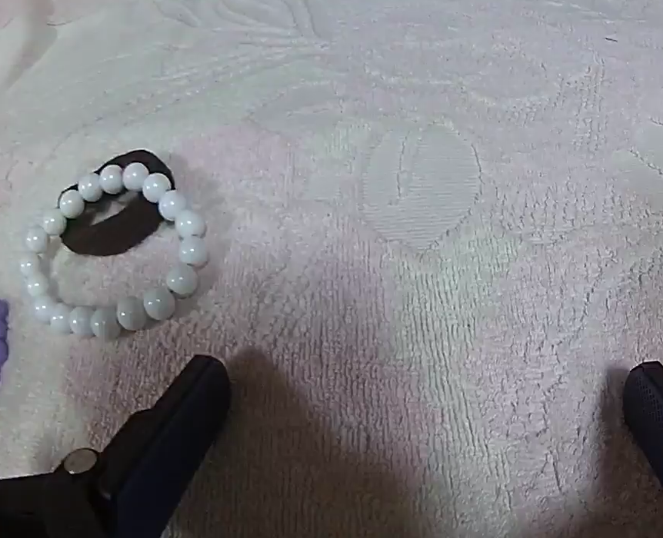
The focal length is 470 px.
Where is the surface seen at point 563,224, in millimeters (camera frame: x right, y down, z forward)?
(69, -13, 130)

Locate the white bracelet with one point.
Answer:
[84,322]

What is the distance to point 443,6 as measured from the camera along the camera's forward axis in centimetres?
23.8

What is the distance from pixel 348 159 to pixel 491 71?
8.5 centimetres

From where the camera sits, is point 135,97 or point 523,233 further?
point 135,97

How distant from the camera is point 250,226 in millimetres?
146

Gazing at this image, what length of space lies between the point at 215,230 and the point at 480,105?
4.32 inches

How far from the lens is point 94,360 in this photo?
0.126 metres

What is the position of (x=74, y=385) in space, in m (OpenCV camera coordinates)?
(-0.076, 0.035, 0.121)

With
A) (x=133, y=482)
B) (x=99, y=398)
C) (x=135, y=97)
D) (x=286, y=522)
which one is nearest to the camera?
(x=133, y=482)

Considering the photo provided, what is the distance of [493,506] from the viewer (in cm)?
8.7

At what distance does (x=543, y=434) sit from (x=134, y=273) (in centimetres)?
12.5

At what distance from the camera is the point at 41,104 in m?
0.242

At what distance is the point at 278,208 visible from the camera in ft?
0.486

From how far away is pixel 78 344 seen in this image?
13.0 centimetres

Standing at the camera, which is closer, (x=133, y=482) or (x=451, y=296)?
(x=133, y=482)

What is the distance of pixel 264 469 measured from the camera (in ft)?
0.330

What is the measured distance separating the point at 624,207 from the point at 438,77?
97mm
